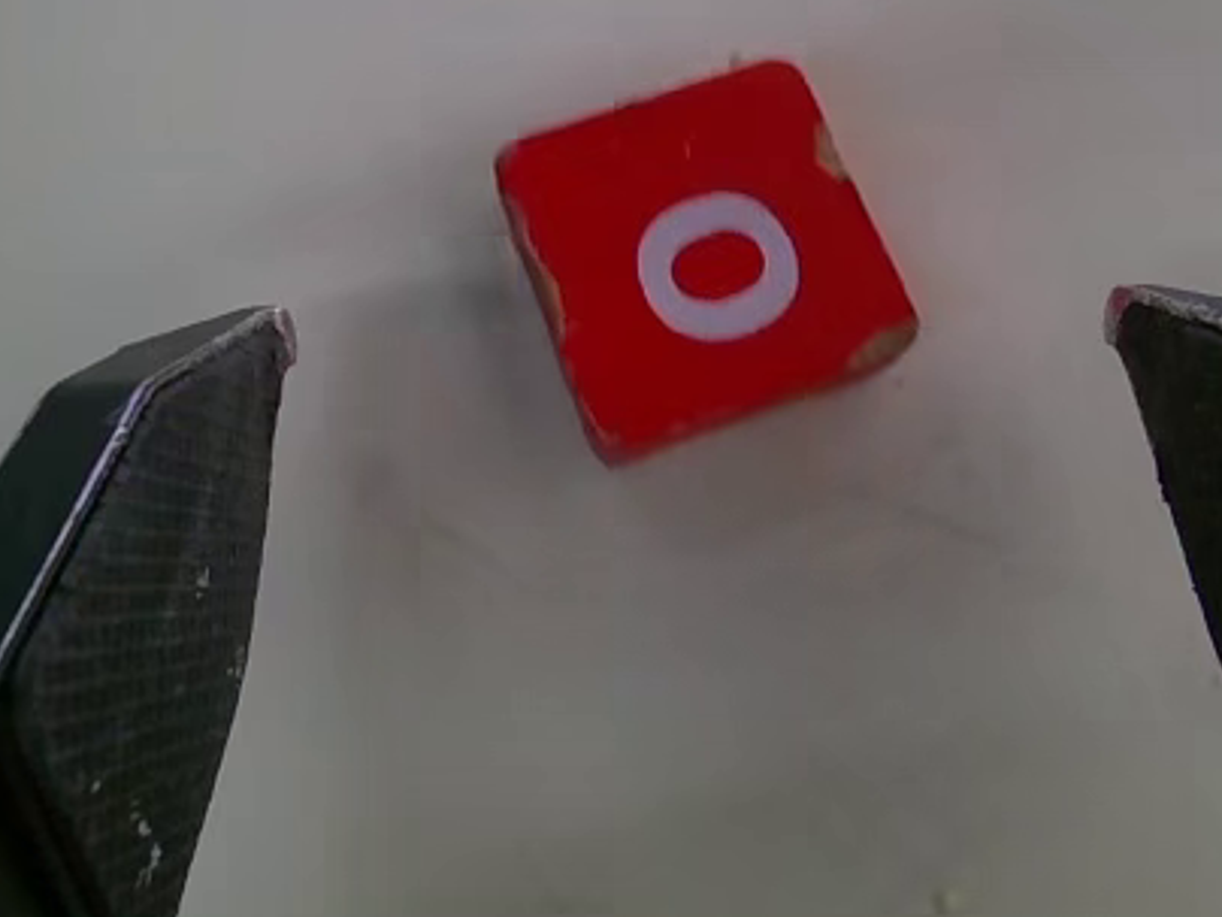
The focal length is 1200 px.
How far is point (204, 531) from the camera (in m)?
0.08
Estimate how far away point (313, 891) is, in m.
0.09
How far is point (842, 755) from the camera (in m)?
0.10
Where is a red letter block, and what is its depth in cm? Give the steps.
Position in the image: (697, 240)
Endpoints: (546, 309), (857, 199)
Apparent span = √((857 − 546)² + (309 − 199)²) = 330 px
True span ≈ 3.0 cm
Depth = focal length × true span / apparent span = 1200 × 3.0 / 330 = 10.9 cm
